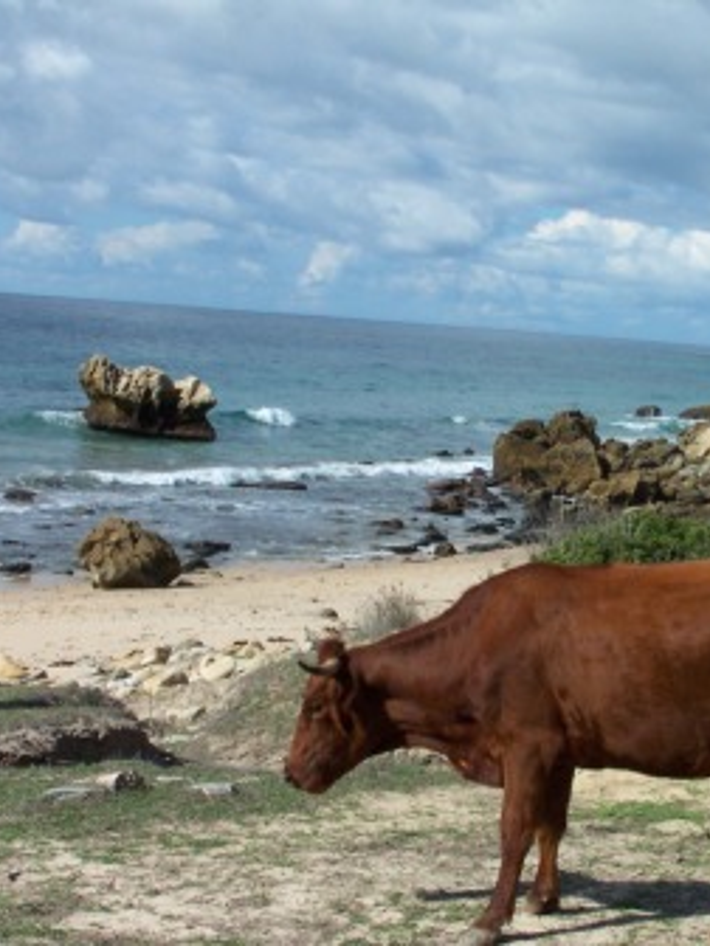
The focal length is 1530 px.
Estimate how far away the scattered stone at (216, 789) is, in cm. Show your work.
Edge pixels: (190, 789), (237, 787)
Actual size ≈ 30.6 cm
Size in the image = √((237 - 190)² + (789 - 787)²) = 47 px
Distance = focal length × actual size / size in the image = 1530 × 30.6 / 47 = 996.1 cm
